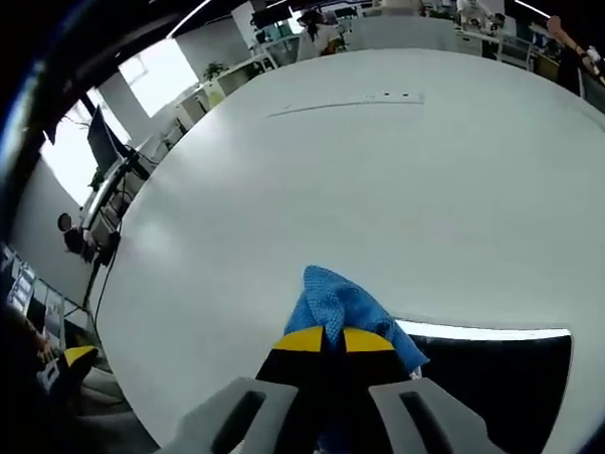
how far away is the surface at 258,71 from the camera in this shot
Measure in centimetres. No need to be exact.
336cm
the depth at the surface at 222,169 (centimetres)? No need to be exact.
33cm
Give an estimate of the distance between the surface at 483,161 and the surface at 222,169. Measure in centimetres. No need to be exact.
38cm
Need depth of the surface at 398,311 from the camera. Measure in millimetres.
126mm
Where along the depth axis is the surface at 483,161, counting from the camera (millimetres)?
164mm
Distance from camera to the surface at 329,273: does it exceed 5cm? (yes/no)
yes
